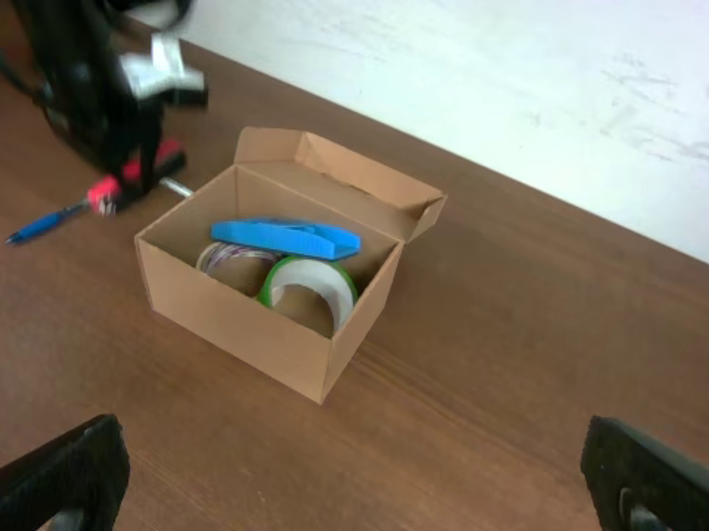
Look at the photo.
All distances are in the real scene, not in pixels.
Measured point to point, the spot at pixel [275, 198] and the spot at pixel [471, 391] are 27 cm apart.
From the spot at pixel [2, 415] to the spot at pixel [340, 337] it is 28 cm.
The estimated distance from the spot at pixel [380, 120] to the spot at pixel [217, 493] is 59 cm.
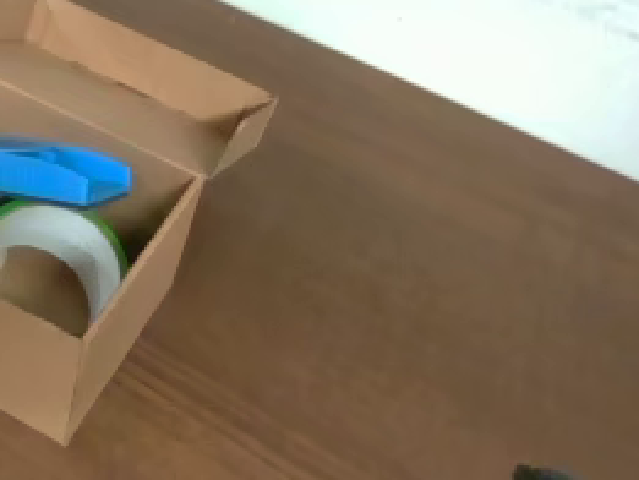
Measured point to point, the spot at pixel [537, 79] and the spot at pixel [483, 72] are 4 cm apart.
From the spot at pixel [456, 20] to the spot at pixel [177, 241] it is 37 cm.
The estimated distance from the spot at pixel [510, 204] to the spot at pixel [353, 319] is 20 cm.
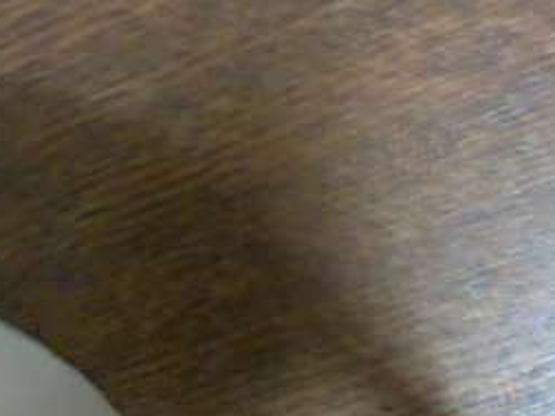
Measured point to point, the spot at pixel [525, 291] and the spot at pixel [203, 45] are 5 cm apart.
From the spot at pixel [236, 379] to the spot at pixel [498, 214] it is 4 cm.
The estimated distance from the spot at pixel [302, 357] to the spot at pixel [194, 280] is 2 cm.
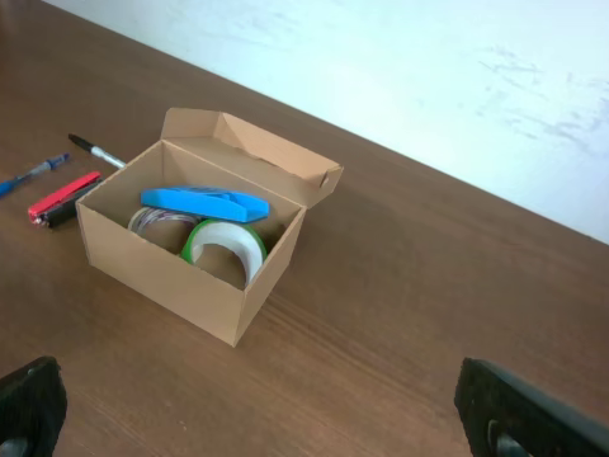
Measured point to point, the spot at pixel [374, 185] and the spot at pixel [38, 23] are 76 cm apart.
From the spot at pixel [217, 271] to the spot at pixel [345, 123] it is 40 cm.
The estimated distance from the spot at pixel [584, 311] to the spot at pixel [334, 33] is 54 cm.
